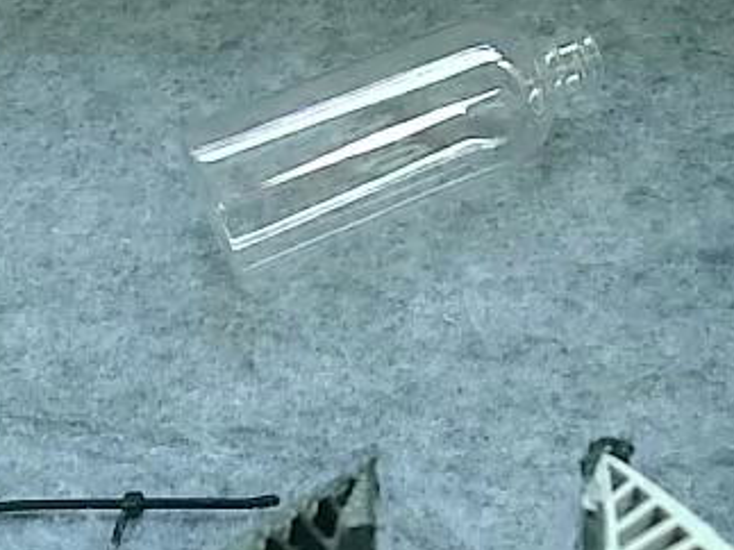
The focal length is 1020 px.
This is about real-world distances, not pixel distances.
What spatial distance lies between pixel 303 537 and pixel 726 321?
158 millimetres

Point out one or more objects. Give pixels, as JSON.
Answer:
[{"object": "black cable tie", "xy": [46, 505]}, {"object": "clear bottle", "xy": [373, 146]}]

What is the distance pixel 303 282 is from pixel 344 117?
2.34 inches

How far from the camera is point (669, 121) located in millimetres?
286

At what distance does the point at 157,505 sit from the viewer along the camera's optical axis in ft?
0.766

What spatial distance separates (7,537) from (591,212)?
0.541ft

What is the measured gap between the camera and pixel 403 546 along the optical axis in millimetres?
222

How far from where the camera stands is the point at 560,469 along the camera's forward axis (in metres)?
0.228

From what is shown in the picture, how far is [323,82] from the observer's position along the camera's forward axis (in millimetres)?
313

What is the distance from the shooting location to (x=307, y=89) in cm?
31.2

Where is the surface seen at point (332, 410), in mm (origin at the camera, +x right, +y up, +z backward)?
(-8, -32, -245)

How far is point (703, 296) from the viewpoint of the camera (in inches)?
9.87

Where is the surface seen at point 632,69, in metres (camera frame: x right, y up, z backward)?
(0.077, 0.059, -0.300)

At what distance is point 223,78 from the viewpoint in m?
0.320

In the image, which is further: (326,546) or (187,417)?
(187,417)

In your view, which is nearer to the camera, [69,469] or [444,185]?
[69,469]

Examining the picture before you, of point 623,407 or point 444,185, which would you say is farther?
point 444,185

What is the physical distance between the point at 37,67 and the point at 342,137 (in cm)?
10.6
